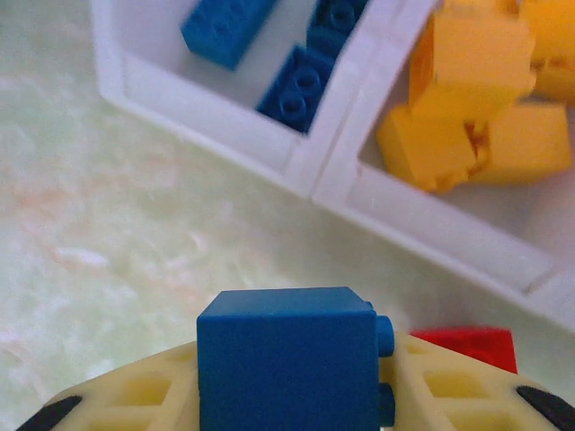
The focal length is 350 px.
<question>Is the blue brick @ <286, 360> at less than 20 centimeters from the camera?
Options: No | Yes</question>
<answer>Yes</answer>
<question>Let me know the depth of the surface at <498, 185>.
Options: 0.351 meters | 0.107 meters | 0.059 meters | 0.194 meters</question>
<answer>0.194 meters</answer>
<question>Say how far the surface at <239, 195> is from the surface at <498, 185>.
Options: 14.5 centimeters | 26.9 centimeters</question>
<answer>14.5 centimeters</answer>
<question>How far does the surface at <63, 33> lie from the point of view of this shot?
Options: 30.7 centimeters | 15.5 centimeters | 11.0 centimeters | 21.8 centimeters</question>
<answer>21.8 centimeters</answer>
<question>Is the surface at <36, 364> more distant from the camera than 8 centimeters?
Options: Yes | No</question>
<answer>Yes</answer>
